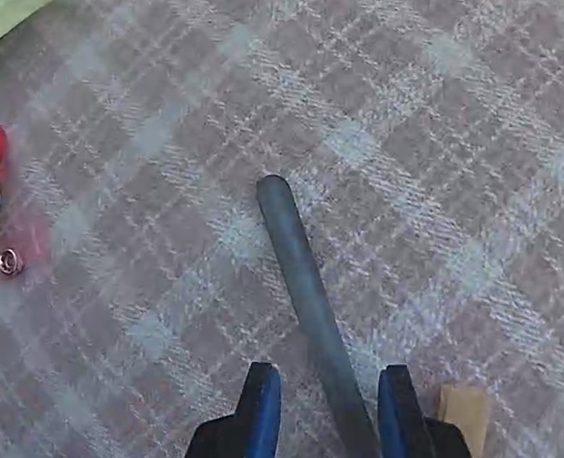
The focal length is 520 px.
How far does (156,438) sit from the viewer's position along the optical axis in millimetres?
143

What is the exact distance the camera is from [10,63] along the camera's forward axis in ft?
0.591

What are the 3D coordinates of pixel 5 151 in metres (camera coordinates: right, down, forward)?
(-0.103, -0.029, 0.172)

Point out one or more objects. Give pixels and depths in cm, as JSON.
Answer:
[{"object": "metal spoon", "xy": [317, 323], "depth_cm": 13.6}]

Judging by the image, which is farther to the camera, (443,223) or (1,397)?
(1,397)

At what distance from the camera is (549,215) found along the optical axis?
125 millimetres

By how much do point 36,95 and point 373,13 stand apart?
0.122 m

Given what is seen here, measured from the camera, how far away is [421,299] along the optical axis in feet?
0.429

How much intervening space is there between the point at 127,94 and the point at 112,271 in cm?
5.7

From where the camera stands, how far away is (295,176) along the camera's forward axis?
5.66 inches

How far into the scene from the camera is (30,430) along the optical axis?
0.154 meters

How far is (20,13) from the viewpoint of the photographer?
16.7 centimetres

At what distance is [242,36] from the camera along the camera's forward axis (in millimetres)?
155

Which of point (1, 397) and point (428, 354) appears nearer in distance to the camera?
point (428, 354)

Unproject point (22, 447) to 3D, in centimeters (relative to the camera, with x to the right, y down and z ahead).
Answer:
(-9.3, 7.5, 15.4)

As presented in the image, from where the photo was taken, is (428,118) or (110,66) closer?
(428,118)

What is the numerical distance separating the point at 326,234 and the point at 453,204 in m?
0.035

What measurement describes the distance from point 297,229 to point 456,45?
7.1 centimetres
